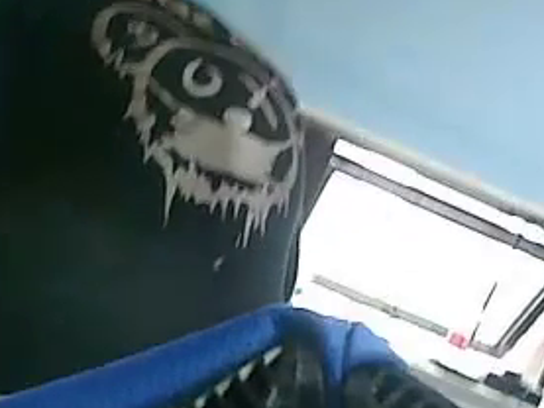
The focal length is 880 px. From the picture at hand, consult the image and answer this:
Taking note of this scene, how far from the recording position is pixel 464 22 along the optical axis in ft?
8.021

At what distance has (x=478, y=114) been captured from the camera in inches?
96.05

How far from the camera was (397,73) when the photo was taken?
7.937 feet

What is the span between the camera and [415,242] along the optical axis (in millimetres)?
2353

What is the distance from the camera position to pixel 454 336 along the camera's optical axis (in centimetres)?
236.2

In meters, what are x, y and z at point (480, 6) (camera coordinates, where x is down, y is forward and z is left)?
(-0.554, 2.452, -0.582)

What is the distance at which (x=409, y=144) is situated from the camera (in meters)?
2.415

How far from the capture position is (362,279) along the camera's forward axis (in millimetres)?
2335

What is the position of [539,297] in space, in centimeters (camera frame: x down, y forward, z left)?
(25.9, 239.2, -74.1)

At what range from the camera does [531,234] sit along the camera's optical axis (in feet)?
7.836

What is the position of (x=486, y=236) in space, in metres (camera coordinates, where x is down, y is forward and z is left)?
(0.088, 2.365, -0.582)

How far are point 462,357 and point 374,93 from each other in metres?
0.765

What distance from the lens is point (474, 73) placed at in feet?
8.018
